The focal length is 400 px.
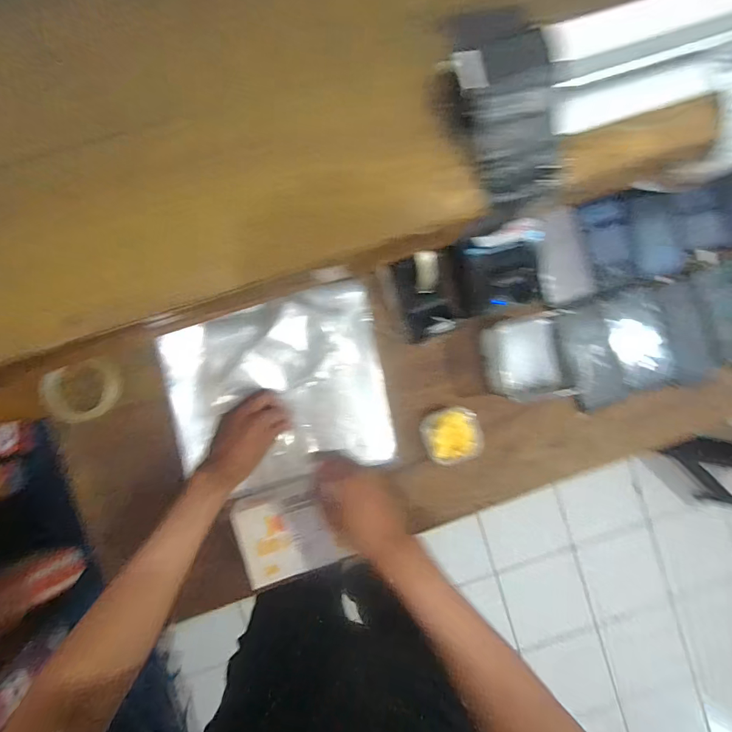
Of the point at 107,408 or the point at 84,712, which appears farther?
the point at 107,408

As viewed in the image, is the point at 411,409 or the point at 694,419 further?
the point at 694,419

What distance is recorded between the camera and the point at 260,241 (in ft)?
0.71

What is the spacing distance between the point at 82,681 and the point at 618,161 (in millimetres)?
594

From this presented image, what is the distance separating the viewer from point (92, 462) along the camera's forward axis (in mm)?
582

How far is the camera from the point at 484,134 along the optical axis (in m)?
0.22

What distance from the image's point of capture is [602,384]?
67.2 centimetres

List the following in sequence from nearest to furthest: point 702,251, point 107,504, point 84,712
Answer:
point 84,712, point 107,504, point 702,251

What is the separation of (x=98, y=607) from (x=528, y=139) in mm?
539

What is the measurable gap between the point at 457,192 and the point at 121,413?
0.58 m

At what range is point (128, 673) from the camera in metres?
0.39

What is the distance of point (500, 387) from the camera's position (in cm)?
63.1

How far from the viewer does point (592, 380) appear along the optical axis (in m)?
0.67

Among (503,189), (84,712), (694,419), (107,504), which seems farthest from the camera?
(694,419)

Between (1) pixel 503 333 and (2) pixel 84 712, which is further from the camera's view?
(1) pixel 503 333

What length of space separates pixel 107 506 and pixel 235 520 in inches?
9.26

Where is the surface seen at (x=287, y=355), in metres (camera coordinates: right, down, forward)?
(-0.111, -0.015, 0.561)

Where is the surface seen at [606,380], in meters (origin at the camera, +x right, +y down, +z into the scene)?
(0.390, 0.024, 0.673)

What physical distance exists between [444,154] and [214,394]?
1.470ft

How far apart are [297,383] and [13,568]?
101.1cm

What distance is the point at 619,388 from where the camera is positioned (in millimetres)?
687

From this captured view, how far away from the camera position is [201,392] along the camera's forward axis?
55.9cm

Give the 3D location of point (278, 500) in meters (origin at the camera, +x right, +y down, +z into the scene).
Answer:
(-0.124, 0.189, 0.556)
